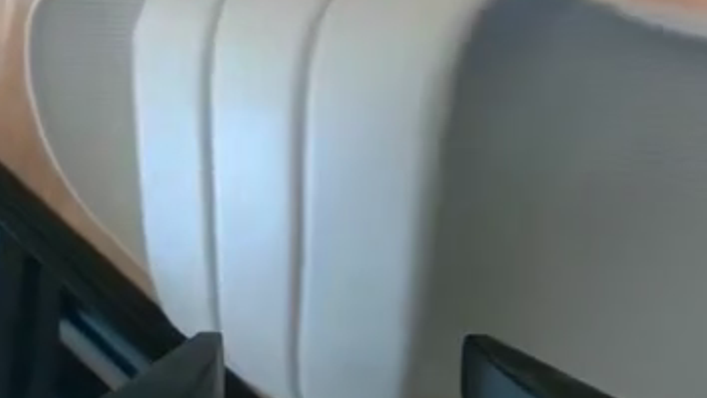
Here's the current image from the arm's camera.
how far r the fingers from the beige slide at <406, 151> Approx. 1.4 in
